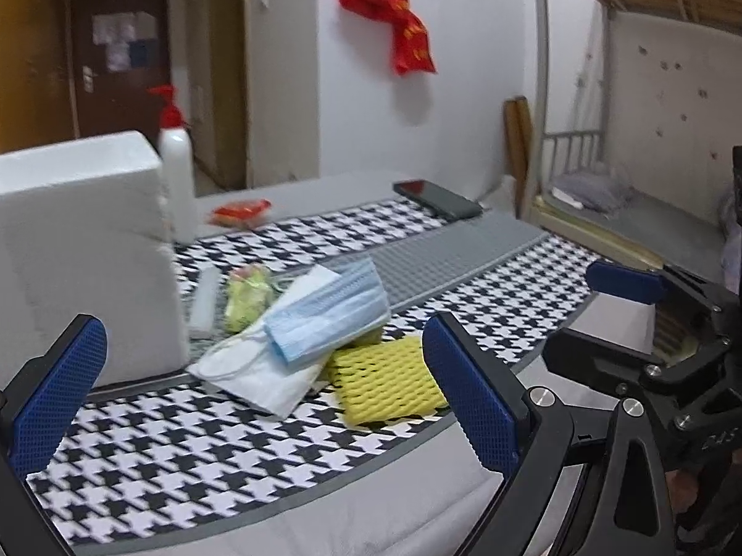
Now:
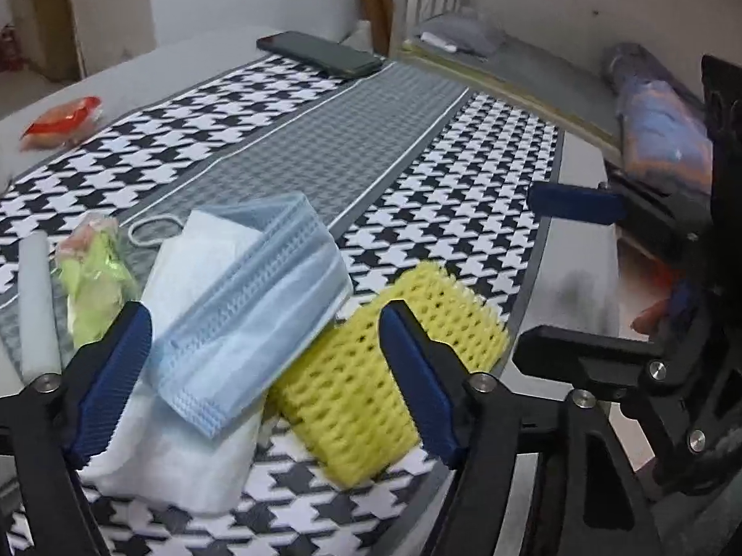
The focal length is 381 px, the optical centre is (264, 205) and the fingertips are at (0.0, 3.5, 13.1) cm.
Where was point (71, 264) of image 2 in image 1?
[237, 283]
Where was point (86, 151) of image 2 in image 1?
[256, 234]
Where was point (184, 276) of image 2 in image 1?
[302, 291]
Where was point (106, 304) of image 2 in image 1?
[254, 301]
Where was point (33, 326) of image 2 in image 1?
[201, 311]
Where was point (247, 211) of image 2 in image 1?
[343, 269]
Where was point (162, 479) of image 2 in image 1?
[249, 384]
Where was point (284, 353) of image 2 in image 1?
[341, 332]
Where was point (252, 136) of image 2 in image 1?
[370, 248]
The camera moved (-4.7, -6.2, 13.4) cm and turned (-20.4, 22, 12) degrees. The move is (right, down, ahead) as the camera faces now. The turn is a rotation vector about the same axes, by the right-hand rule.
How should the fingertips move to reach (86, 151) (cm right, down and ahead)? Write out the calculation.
Match in image 1: (256, 234)
Lens distortion: too large to triangulate
Estimated depth ≈ 31.2 cm
Right of the camera ≈ -15.9 cm
Down from the camera ≈ -4.8 cm
From the fingertips = (right, down, depth) - fingertips = (-15.9, -4.8, 31.2) - (0.0, 3.5, 13.1) = (-15.9, -8.3, 18.1) cm
Is that point where the fingertips would close? no
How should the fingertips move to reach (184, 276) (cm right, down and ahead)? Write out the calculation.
Match in image 1: (302, 291)
Lens distortion: small
With the camera's turn undone = (302, 291) rotated by (20.4, -22, -12) degrees = (156, 159)
Disparity in y = 159 - 276 = -117 px
Pixels from centre = 159 - 205 = -46 px
Depth = (focal length × move down - pixels from centre × move ahead) / disparity = (381 × (-6.2) - (-46) × 13.4) / (-117) = (-2362.2 - (-616.4)) / (-117) = -1745.8 / (-117) = 14.9 cm
Right of the camera = (x - centre x) × depth / focal length = (184 - 264) × 14.9 / 381 = -3.1 cm
Down from the camera = (y - centre y) × depth / focal length = (276 - 205) × 14.9 / 381 = 2.8 cm
From the fingertips = (right, down, depth) - fingertips = (-3.1, 2.8, 14.9) - (0.0, 3.5, 13.1) = (-3.1, -0.7, 1.8) cm
Is that point where the fingertips would close? no
